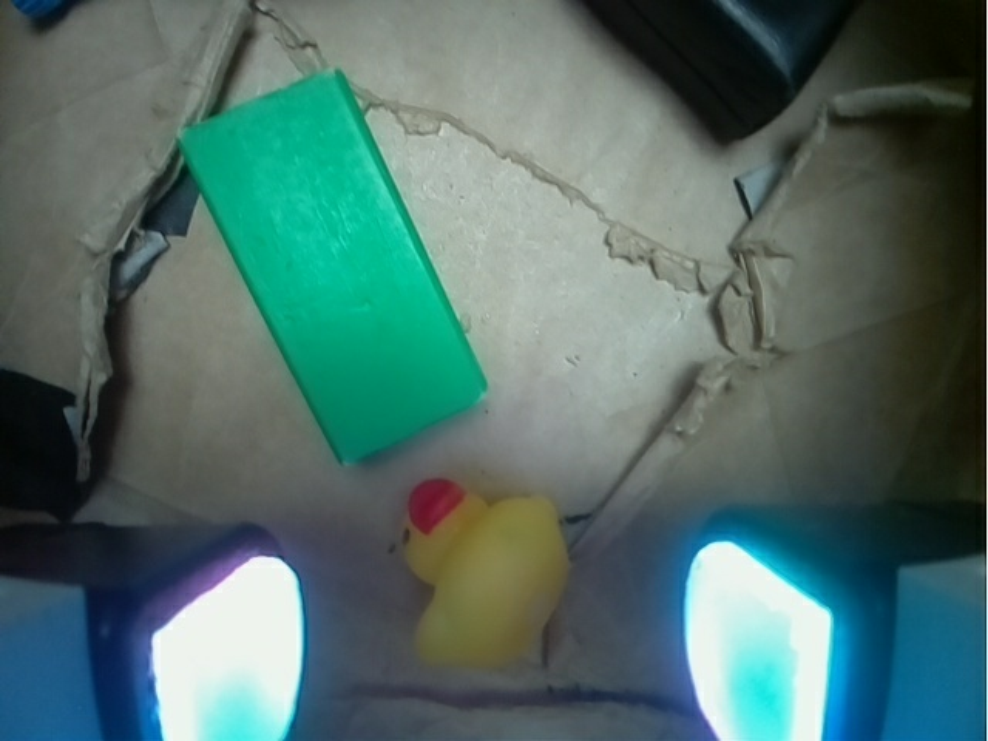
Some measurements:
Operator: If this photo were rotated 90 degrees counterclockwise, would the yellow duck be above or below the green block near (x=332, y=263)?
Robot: above
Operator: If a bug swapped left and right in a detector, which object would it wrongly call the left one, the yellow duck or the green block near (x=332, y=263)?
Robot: the yellow duck
